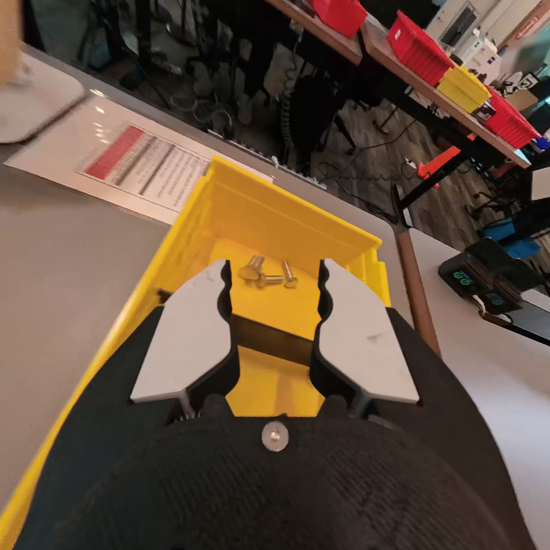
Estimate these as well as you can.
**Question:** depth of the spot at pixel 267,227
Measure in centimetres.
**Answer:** 28.4 cm

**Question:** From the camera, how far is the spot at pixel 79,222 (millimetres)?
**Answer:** 244 mm

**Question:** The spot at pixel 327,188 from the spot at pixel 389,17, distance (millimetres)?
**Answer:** 1204 mm

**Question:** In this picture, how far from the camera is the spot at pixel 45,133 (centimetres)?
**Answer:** 27.3 cm

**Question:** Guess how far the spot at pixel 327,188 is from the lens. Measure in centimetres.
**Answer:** 177.3 cm

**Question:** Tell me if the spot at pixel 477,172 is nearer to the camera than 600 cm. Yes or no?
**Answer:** yes

